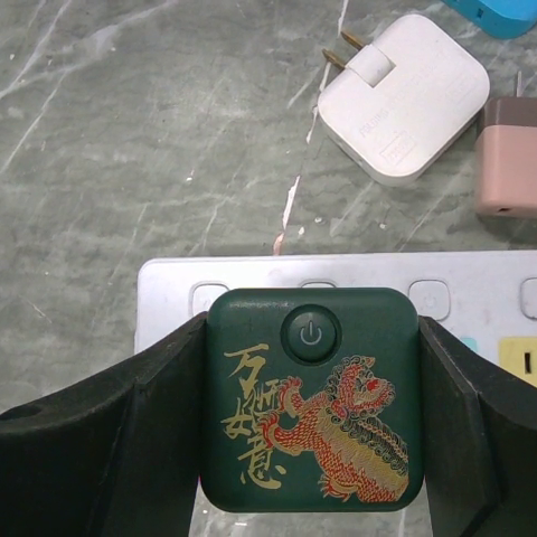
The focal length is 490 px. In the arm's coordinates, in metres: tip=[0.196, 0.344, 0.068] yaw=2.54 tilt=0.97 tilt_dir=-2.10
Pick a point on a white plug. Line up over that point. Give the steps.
White plug: pixel (403, 100)
Where the gripper would land: (319, 327)
Offset right in the image ≈ 0.028 m
Offset up in the image ≈ 0.094 m
Image right, in the arm's axes = (cos(yaw), sin(yaw)) = (cos(2.54), sin(2.54)) = (-0.824, 0.566)
Image up, in the arm's axes = (-sin(yaw), cos(yaw)) = (-0.566, -0.824)
Move = offset right × image right + offset up × image up = 0.028 × (-0.824, 0.566) + 0.094 × (-0.566, -0.824) = (-0.076, -0.062) m
Target = tip + move = (0.196, 0.344) + (-0.076, -0.062) = (0.120, 0.282) m
Distance to move = √((-0.076)² + (-0.062)²) = 0.098 m
Already lined up (within 0.02 m)? 0.098 ≥ 0.02, so no
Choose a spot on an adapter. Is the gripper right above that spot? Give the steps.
Adapter: pixel (535, 129)
Where the gripper would land: (319, 327)
Offset right in the image ≈ 0.080 m
Offset up in the image ≈ 0.077 m
Image right, in the arm's axes = (cos(yaw), sin(yaw)) = (cos(2.54), sin(2.54)) = (-0.824, 0.566)
Image up, in the arm's axes = (-sin(yaw), cos(yaw)) = (-0.566, -0.824)
Move = offset right × image right + offset up × image up = 0.080 × (-0.824, 0.566) + 0.077 × (-0.566, -0.824) = (-0.110, -0.018) m
Target = tip + move = (0.196, 0.344) + (-0.110, -0.018) = (0.086, 0.326) m
Distance to move = √((-0.110)² + (-0.018)²) = 0.111 m
Lined up (within 0.02 m)? 0.111 ≥ 0.02, so no
